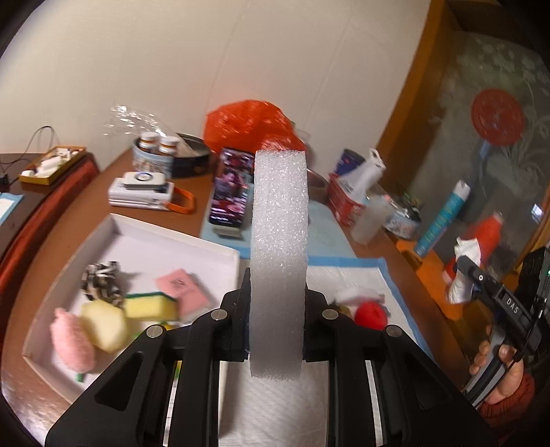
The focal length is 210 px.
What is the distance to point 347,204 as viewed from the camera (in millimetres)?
617

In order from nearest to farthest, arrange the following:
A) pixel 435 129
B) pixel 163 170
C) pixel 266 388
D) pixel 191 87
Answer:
pixel 266 388, pixel 163 170, pixel 191 87, pixel 435 129

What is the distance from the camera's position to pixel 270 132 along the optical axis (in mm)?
568

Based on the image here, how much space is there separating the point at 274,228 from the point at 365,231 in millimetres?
567

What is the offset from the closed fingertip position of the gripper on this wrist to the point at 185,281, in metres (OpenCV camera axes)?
(-0.124, 0.046, 0.146)

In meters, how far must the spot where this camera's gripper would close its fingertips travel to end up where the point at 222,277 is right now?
0.234

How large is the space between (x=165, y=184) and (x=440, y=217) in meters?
0.883

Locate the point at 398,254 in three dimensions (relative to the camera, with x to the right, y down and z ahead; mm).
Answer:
(437, 105, 635)

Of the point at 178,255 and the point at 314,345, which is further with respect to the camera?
the point at 178,255

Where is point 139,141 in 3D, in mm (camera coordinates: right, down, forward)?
(-412, -256, 526)

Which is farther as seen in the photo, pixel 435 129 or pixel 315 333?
pixel 435 129

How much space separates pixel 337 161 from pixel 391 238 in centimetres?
42.7

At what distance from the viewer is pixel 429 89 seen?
615mm

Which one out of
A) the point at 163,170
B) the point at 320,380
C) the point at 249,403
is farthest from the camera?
the point at 163,170

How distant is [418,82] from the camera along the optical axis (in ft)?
2.024

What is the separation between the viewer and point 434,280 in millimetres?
568

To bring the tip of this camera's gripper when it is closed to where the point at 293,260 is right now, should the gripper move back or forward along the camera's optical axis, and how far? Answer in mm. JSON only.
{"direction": "back", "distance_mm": 61}

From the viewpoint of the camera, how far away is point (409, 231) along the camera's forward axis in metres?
0.736

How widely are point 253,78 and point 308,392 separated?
876 mm

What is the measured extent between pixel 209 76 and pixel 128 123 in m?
0.333

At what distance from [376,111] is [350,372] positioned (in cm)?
103.7

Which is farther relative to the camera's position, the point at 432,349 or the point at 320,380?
the point at 432,349

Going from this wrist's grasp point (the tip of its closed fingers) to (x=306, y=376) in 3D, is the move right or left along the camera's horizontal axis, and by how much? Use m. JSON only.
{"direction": "right", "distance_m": 0.049}

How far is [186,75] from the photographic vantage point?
57.2 centimetres

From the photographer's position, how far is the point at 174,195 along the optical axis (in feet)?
1.554

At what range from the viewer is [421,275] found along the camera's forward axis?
22.53 inches

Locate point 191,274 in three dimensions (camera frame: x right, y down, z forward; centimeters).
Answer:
(-13.3, 8.2, 32.3)
